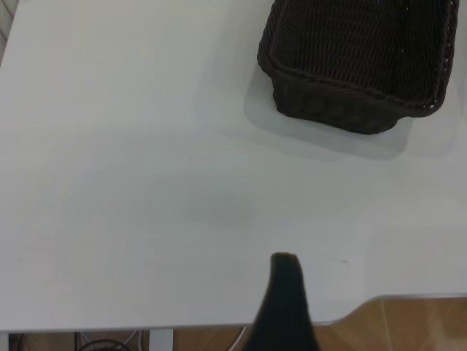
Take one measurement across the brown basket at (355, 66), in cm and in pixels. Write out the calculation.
Actual span ≈ 19.7 cm
Edge pixels: (261, 66), (451, 66)
Apparent span = 451 - 261 = 190 px
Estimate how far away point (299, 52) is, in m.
0.587
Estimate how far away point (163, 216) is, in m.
0.494
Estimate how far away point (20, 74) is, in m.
0.567
